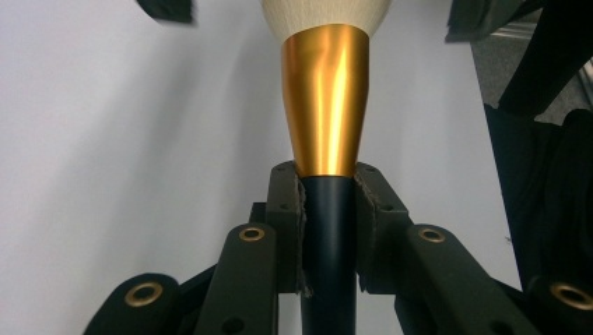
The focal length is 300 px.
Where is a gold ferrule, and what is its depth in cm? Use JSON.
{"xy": [323, 50], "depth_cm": 7.7}
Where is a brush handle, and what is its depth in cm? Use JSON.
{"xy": [327, 296], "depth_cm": 7.7}
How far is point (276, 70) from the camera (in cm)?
20.5
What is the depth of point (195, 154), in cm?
17.3
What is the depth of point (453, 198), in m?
0.162
